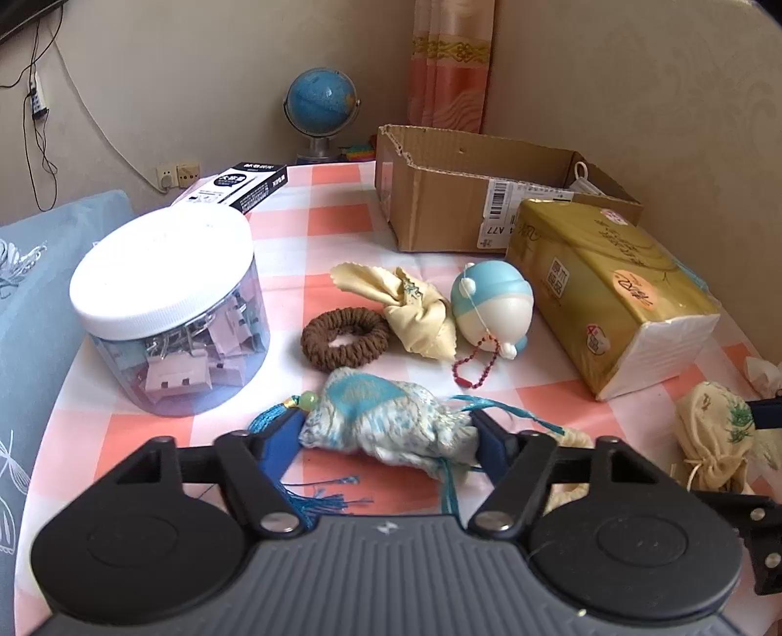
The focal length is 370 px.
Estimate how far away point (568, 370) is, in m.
0.20
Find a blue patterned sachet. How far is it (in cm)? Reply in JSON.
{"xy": [385, 421], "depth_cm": 13.2}
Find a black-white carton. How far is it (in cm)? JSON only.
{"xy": [244, 189], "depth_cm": 31.7}
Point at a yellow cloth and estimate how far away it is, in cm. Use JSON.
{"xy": [410, 308], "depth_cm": 18.8}
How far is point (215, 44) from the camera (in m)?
0.79
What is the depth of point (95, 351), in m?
0.18
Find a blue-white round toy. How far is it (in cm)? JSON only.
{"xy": [491, 304], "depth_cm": 17.9}
